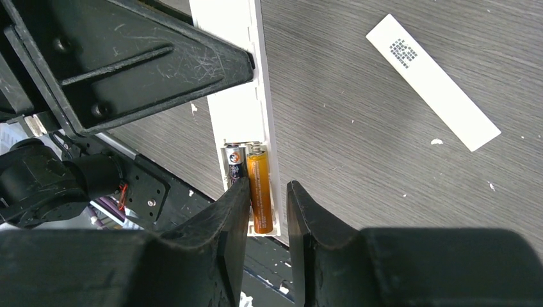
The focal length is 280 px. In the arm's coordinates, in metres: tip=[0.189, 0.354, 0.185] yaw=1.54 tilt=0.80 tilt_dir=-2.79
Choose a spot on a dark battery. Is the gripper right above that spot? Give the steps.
Dark battery: pixel (234, 151)
Spot straight below the gripper: (267, 185)
Gap right in the picture ≈ -0.015 m
Gap up in the picture ≈ 0.020 m
Picture right, in the arm's axes = (cos(yaw), sin(yaw)) = (cos(1.54), sin(1.54)) = (0.031, 1.000)
Picture up, in the arm's axes = (-sin(yaw), cos(yaw)) = (-1.000, 0.031)
Move = gap right × picture right + gap up × picture up = -0.015 × (0.031, 1.000) + 0.020 × (-1.000, 0.031) = (-0.020, -0.014) m
Goal = tip + move = (0.189, 0.354) + (-0.020, -0.014) = (0.169, 0.340) m
Length of the move = √((-0.020)² + (-0.014)²) = 0.024 m
Lined up (within 0.02 m)? 0.024 ≥ 0.02, so no
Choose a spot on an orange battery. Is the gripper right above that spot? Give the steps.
Orange battery: pixel (257, 158)
Spot straight below the gripper: (267, 185)
Gap right in the picture ≈ -0.002 m
Gap up in the picture ≈ 0.016 m
Picture right, in the arm's axes = (cos(yaw), sin(yaw)) = (cos(1.54), sin(1.54)) = (0.031, 1.000)
Picture up, in the arm's axes = (-sin(yaw), cos(yaw)) = (-1.000, 0.031)
Move = gap right × picture right + gap up × picture up = -0.002 × (0.031, 1.000) + 0.016 × (-1.000, 0.031) = (-0.016, -0.002) m
Goal = tip + move = (0.189, 0.354) + (-0.016, -0.002) = (0.173, 0.352) m
Length of the move = √((-0.016)² + (-0.002)²) = 0.016 m
Lined up (within 0.02 m)? 0.016 < 0.02, so yes
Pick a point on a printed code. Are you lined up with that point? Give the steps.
Printed code: pixel (402, 51)
Spot straight below the gripper: (267, 185)
Gap right in the picture ≈ 0.071 m
Gap up in the picture ≈ 0.098 m
Picture right, in the arm's axes = (cos(yaw), sin(yaw)) = (cos(1.54), sin(1.54)) = (0.031, 1.000)
Picture up, in the arm's axes = (-sin(yaw), cos(yaw)) = (-1.000, 0.031)
Move = gap right × picture right + gap up × picture up = 0.071 × (0.031, 1.000) + 0.098 × (-1.000, 0.031) = (-0.096, 0.074) m
Goal = tip + move = (0.189, 0.354) + (-0.096, 0.074) = (0.093, 0.428) m
Length of the move = √((-0.096)² + 0.074²) = 0.121 m
Lined up (within 0.02 m)? 0.121 ≥ 0.02, so no
